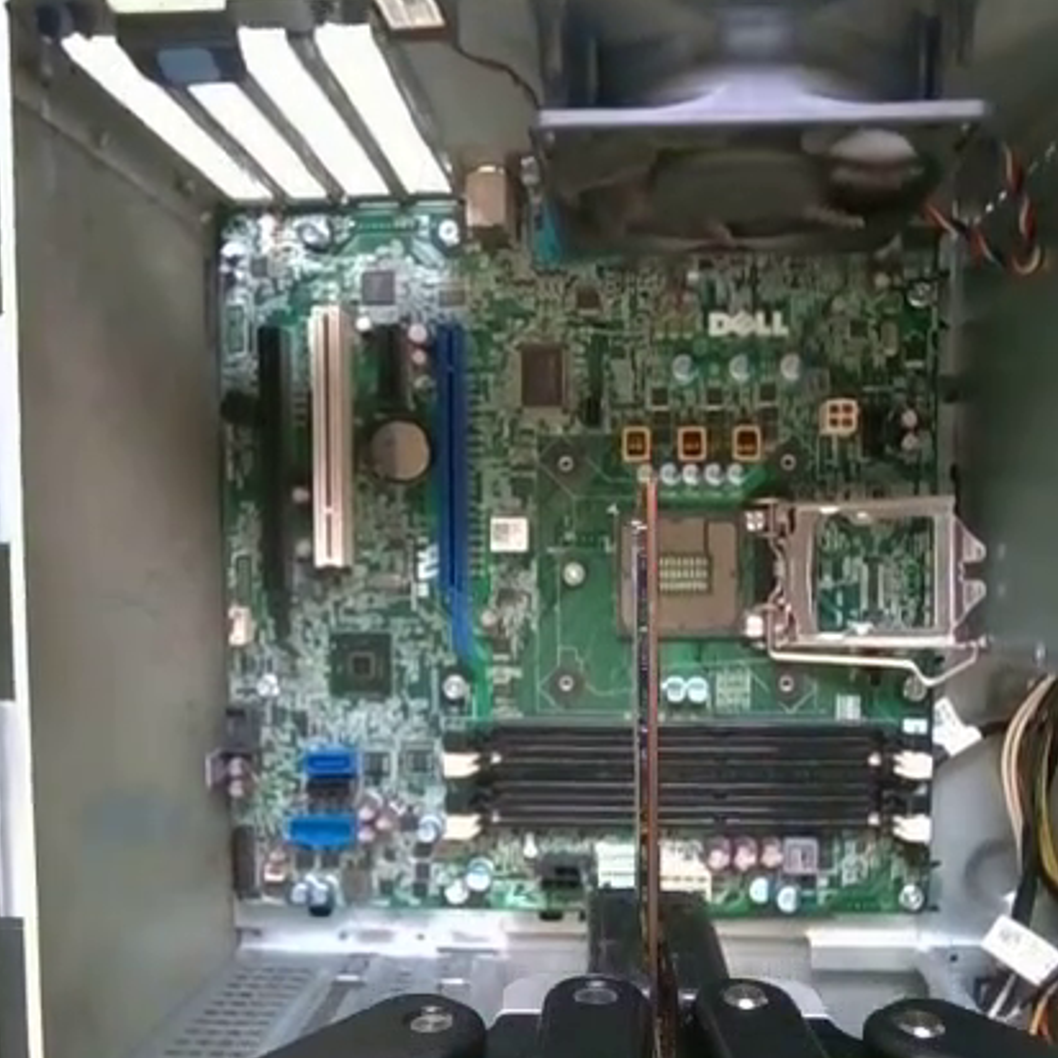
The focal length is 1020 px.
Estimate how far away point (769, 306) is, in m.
0.34
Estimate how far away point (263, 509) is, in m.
0.34
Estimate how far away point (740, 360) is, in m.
0.33
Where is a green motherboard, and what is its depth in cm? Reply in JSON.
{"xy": [435, 663], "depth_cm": 35.3}
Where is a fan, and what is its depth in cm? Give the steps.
Pixel: (771, 124)
Opposite edges: (537, 125), (984, 112)
Apparent size = sqrt((984 - 537)^2 + (125 - 112)^2) = 447 px
True size ≈ 8.7 cm
Distance from the camera = focal length * true size / apparent size = 1020 * 8.7 / 447 = 19.9 cm
